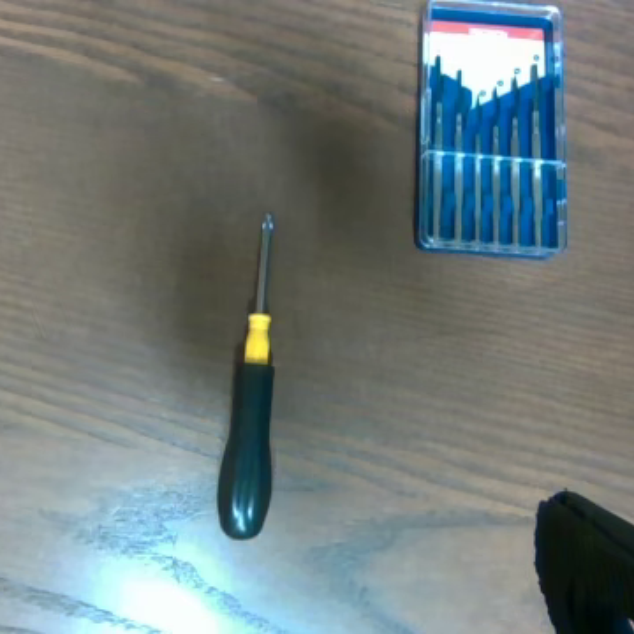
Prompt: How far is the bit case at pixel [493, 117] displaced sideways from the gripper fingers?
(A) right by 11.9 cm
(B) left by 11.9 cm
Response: (A)

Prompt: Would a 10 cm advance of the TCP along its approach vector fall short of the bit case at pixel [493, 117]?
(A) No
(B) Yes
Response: (B)

